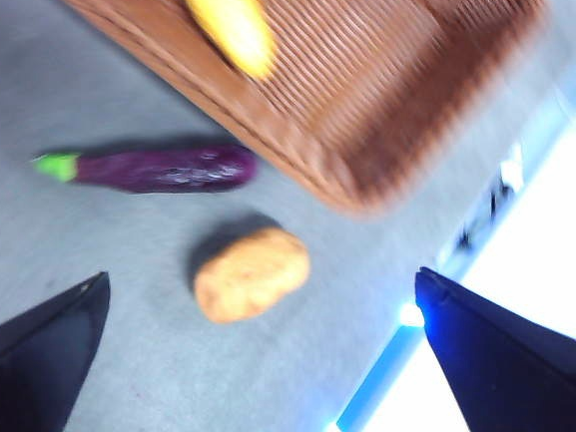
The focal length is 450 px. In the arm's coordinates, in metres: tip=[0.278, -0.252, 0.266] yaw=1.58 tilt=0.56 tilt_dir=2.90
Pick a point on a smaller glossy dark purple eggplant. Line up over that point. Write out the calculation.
Smaller glossy dark purple eggplant: at (215, 168)
Spot straight below the gripper: (220, 281)
Error right in the picture ≈ -0.005 m
Error up in the picture ≈ 0.087 m
Picture right, in the arm's axes = (cos(yaw), sin(yaw)) = (cos(1.58), sin(1.58)) = (-0.009, 1.000)
Picture up, in the arm's axes = (-sin(yaw), cos(yaw)) = (-1.000, -0.009)
Move = error right × picture right + error up × picture up = -0.005 × (-0.009, 1.000) + 0.087 × (-1.000, -0.009) = (-0.087, -0.006) m
Target = tip + move = (0.278, -0.252) + (-0.087, -0.006) = (0.191, -0.258) m
Distance to move = √((-0.087)² + (-0.006)²) = 0.087 m
Lined up before moving (within 0.02 m)? 0.087 ≥ 0.02, so no
